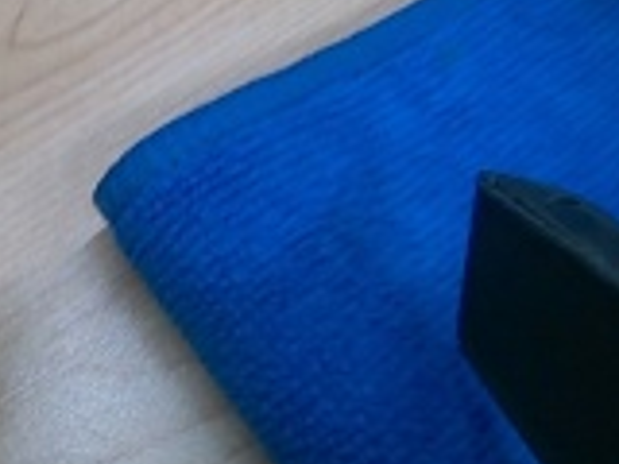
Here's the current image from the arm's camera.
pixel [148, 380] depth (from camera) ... 4.7in
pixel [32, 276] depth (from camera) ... 4.7in
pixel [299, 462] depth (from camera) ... 3.7in
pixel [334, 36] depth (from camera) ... 5.9in
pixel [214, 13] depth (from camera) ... 5.7in
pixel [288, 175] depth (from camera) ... 4.2in
